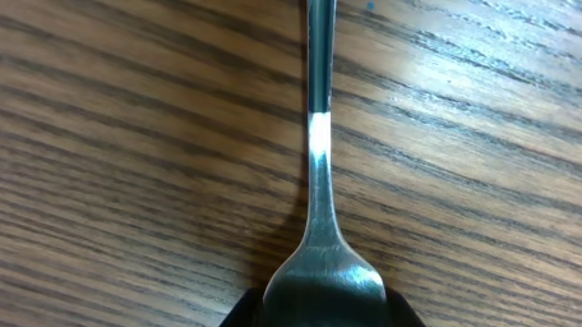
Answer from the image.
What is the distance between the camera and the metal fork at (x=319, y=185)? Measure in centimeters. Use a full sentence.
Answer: From the lens, the metal fork at (x=319, y=185) is about 8.5 centimeters away.
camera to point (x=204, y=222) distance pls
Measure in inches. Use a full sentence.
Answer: Measured from the camera, point (x=204, y=222) is 3.7 inches away.
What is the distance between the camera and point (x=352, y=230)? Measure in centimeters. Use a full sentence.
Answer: From where the picture was taken, point (x=352, y=230) is about 9.0 centimeters away.
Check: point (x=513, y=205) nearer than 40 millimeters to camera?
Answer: no
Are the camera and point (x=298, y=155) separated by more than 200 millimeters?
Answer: no
